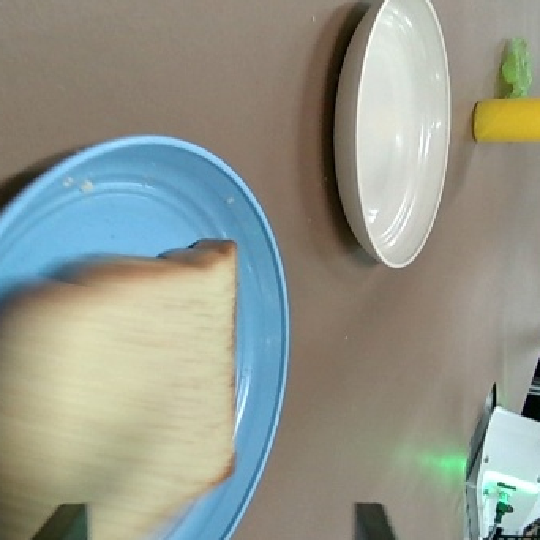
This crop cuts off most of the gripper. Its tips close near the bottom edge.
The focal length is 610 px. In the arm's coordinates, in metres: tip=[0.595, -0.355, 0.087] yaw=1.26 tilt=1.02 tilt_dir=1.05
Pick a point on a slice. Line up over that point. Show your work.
Slice: pixel (103, 405)
Going straight down, the gripper lands at: (60, 464)
Error right in the picture ≈ 0.018 m
Error up in the picture ≈ 0.014 m
Picture right, in the arm's axes = (cos(yaw), sin(yaw)) = (cos(1.26), sin(1.26)) = (0.306, 0.952)
Picture up, in the arm's axes = (-sin(yaw), cos(yaw)) = (-0.952, 0.306)
Move = error right × picture right + error up × picture up = 0.018 × (0.306, 0.952) + 0.014 × (-0.952, 0.306) = (-0.008, 0.021) m
Goal = tip + move = (0.595, -0.355) + (-0.008, 0.021) = (0.587, -0.334) m
Distance to move = √((-0.008)² + 0.021²) = 0.022 m
Already lined up (within 0.02 m)? 0.022 ≥ 0.02, so no
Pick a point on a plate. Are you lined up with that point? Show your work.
Plate: pixel (390, 128)
Going straight down, the gripper lands at: (60, 464)
Error right in the picture ≈ 0.347 m
Error up in the picture ≈ 0.104 m
Picture right, in the arm's axes = (cos(yaw), sin(yaw)) = (cos(1.26), sin(1.26)) = (0.306, 0.952)
Picture up, in the arm's axes = (-sin(yaw), cos(yaw)) = (-0.952, 0.306)
Move = error right × picture right + error up × picture up = 0.347 × (0.306, 0.952) + 0.104 × (-0.952, 0.306) = (0.007, 0.362) m
Goal = tip + move = (0.595, -0.355) + (0.007, 0.362) = (0.602, 0.007) m
Distance to move = √(0.007² + 0.362²) = 0.362 m
Lined up (within 0.02 m)? 0.362 ≥ 0.02, so no
